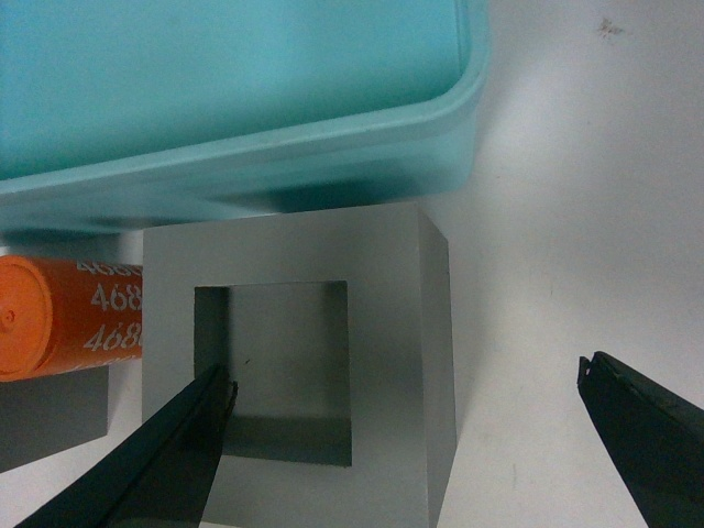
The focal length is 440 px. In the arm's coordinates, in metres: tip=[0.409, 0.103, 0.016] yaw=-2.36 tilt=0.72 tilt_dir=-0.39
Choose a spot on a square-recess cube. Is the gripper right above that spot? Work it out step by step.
Square-recess cube: pixel (321, 307)
Going straight down, the gripper lands at: (400, 363)
Offset right in the image ≈ -0.026 m
Offset up in the image ≈ 0.015 m
Image right, in the arm's axes = (cos(yaw), sin(yaw)) = (cos(-2.36), sin(-2.36)) = (-0.710, -0.704)
Image up, in the arm's axes = (-sin(yaw), cos(yaw)) = (0.704, -0.710)
Move = offset right * image right + offset up * image up = -0.026 * (-0.710, -0.704) + 0.015 * (0.704, -0.710) = (0.029, 0.008) m
Target = tip + move = (0.409, 0.103) + (0.029, 0.008) = (0.438, 0.111) m
Distance to move = sqrt(0.029^2 + 0.008^2) = 0.030 m
Lined up (within 0.02 m)? 0.030 >= 0.02, so no
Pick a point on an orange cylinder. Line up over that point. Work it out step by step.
Orange cylinder: pixel (69, 312)
Going straight down, the gripper lands at: (400, 363)
Offset right in the image ≈ -0.125 m
Offset up in the image ≈ 0.013 m
Image right, in the arm's axes = (cos(yaw), sin(yaw)) = (cos(-2.36), sin(-2.36)) = (-0.710, -0.704)
Image up, in the arm's axes = (-sin(yaw), cos(yaw)) = (0.704, -0.710)
Move = offset right * image right + offset up * image up = -0.125 * (-0.710, -0.704) + 0.013 * (0.704, -0.710) = (0.098, 0.079) m
Target = tip + move = (0.409, 0.103) + (0.098, 0.079) = (0.507, 0.182) m
Distance to move = sqrt(0.098^2 + 0.079^2) = 0.126 m
Lined up already (within 0.02 m)? 0.126 >= 0.02, so no
